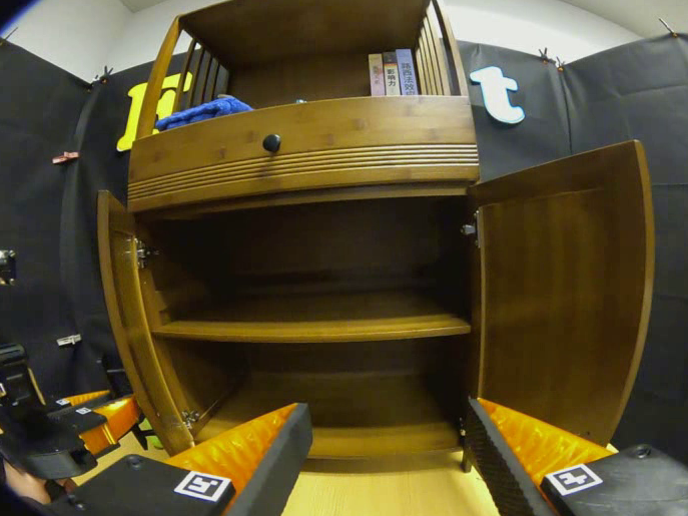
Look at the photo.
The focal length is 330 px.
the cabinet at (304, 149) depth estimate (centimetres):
43
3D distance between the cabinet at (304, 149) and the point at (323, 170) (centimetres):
5
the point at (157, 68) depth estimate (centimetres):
46
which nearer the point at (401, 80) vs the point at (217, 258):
point at (401, 80)
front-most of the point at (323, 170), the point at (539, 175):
point at (539, 175)
